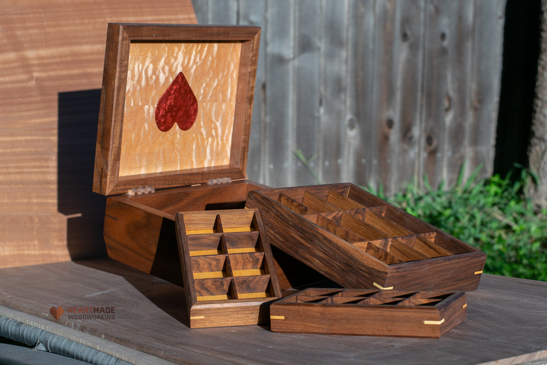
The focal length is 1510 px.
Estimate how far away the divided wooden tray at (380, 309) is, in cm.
225.7
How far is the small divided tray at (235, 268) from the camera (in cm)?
234.4
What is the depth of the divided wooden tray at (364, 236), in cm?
239.3
